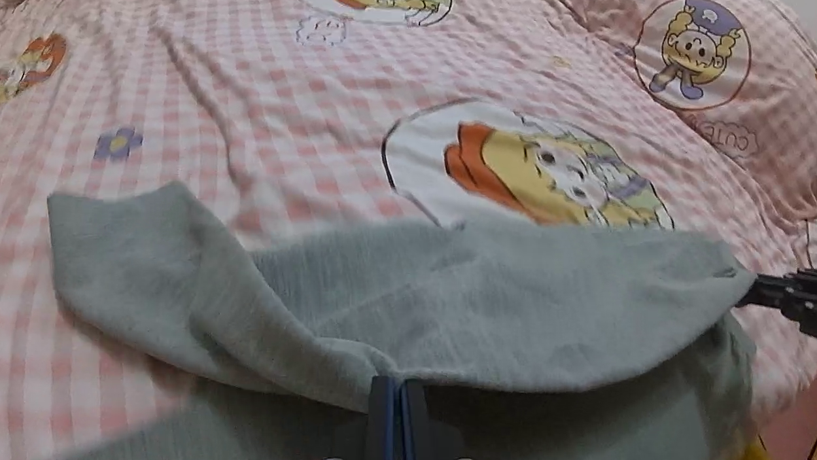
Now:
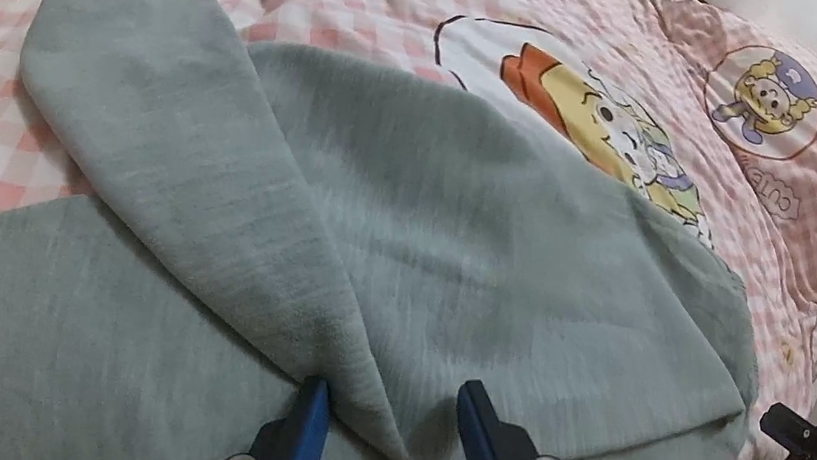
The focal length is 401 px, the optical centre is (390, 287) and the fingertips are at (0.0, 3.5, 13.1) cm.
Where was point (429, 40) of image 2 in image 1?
[379, 166]
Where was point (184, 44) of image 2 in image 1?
[183, 242]
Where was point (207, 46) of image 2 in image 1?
[201, 236]
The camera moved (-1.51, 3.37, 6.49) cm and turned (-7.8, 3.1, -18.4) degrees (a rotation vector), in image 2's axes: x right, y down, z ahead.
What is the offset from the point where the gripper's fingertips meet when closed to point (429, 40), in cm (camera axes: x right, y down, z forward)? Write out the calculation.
Same point in image 1: (379, 166)
Lens distortion: too large to triangulate
Depth ~ 26.0 cm
Right of the camera ~ 2.9 cm
Down from the camera ~ -18.6 cm
From the fingertips = (right, down, depth) - fingertips = (2.9, -18.6, 26.0) - (0.0, 3.5, 13.1) = (2.9, -22.1, 12.9) cm
Would closing now pinch that exact spot? no
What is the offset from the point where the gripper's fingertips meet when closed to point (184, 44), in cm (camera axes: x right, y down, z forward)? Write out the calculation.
Same point in image 1: (183, 242)
Lens distortion: too large to triangulate
Depth ~ 14.7 cm
Right of the camera ~ -9.9 cm
Down from the camera ~ -11.6 cm
From the fingertips = (right, down, depth) - fingertips = (-9.9, -11.6, 14.7) - (0.0, 3.5, 13.1) = (-9.9, -15.1, 1.6) cm
Would closing now pinch that exact spot? no
